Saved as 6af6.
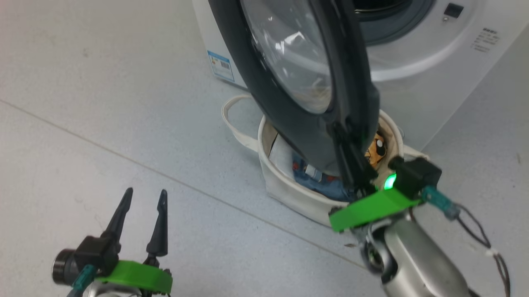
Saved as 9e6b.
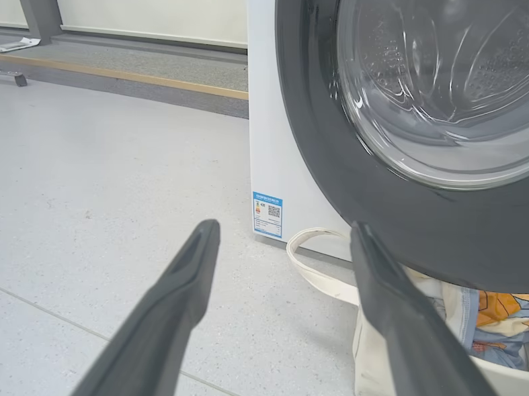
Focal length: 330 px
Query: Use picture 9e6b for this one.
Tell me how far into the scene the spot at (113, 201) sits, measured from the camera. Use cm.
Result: Its depth is about 99.0 centimetres.
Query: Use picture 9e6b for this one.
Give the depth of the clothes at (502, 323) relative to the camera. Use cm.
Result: 42.0 centimetres or so.
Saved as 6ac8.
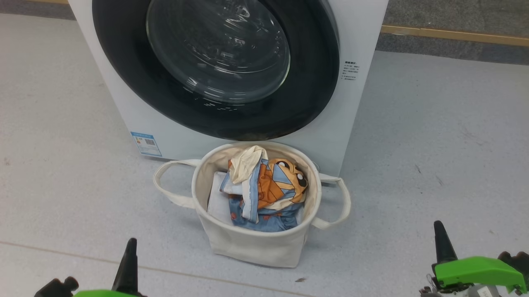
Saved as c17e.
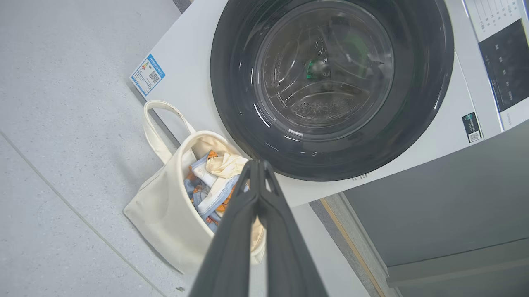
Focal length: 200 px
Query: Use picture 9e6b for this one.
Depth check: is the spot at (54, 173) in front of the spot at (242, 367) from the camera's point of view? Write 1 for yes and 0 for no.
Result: 0
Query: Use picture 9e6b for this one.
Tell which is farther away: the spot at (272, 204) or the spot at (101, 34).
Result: I think the spot at (101, 34).
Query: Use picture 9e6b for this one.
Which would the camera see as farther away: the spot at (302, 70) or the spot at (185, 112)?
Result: The spot at (185, 112) is more distant.
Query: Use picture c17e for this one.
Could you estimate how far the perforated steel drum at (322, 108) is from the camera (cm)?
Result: I'd say 54.4 centimetres.
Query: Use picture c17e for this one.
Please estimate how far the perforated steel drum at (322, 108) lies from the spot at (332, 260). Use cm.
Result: The distance is about 131.7 centimetres.
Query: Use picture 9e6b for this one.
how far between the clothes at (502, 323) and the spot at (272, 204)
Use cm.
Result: I get 47.9 centimetres.
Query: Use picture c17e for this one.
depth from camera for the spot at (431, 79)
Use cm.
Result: It's about 39.7 centimetres away.
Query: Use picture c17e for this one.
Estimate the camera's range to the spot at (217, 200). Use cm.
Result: It's roughly 49.0 centimetres from the lens.
